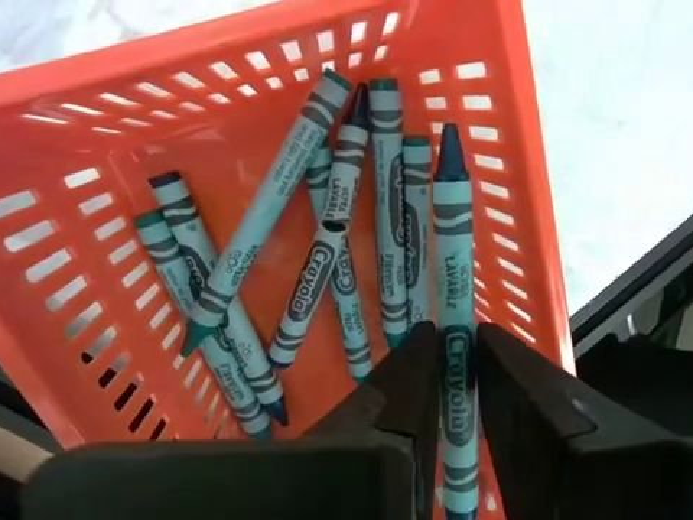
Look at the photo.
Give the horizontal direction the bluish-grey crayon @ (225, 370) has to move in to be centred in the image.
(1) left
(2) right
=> (2) right
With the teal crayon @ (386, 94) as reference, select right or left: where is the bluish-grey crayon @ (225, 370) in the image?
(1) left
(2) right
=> (1) left
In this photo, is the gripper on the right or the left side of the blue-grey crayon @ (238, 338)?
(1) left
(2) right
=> (2) right
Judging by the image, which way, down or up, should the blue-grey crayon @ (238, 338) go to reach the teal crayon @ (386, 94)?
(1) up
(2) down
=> (1) up
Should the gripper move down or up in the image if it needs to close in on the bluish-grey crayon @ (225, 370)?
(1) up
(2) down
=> (2) down
